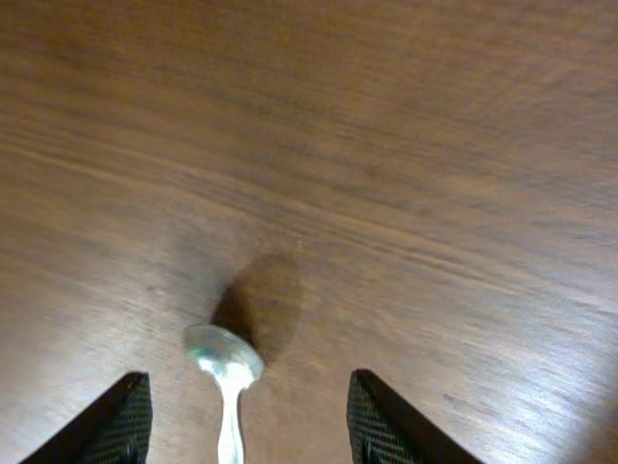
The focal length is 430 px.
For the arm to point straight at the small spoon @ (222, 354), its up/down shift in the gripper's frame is 25 millimeters down.
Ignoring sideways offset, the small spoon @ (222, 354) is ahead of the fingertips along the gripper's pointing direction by 42 millimeters.
